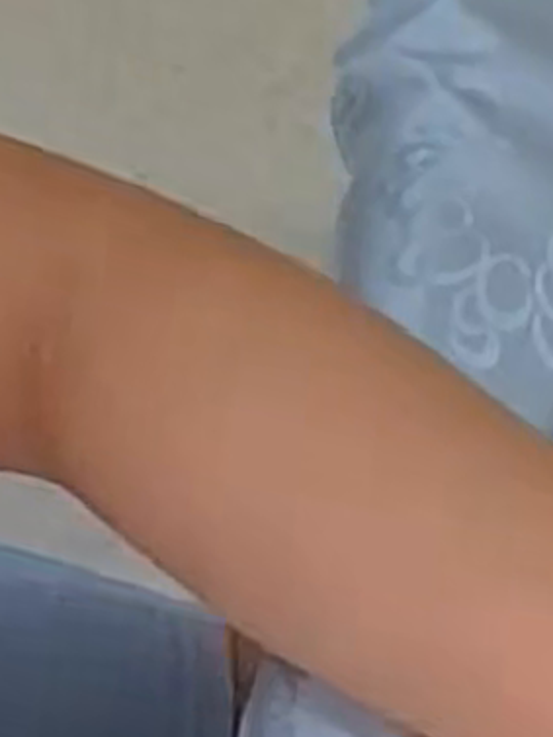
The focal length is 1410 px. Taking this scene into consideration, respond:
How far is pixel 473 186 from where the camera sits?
0.389 meters

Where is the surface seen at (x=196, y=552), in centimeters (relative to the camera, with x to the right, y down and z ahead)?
(-1.7, 4.0, 31.4)

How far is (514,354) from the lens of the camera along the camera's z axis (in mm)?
367

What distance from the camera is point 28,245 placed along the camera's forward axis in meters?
0.315

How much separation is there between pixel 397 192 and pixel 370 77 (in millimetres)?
52

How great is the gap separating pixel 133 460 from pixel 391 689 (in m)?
0.074

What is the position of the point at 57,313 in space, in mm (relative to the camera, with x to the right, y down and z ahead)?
(-49, -13, 317)

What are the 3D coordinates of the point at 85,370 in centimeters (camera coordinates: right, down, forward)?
(-4.2, 0.0, 31.6)

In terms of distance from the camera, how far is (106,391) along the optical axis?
316mm

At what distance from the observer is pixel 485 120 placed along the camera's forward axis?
1.312ft

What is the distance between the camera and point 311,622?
29.7cm

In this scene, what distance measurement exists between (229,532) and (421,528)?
0.153 feet

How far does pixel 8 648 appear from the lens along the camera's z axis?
518 millimetres

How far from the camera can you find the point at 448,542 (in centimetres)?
27.4

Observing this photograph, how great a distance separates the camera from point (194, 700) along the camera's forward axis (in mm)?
523
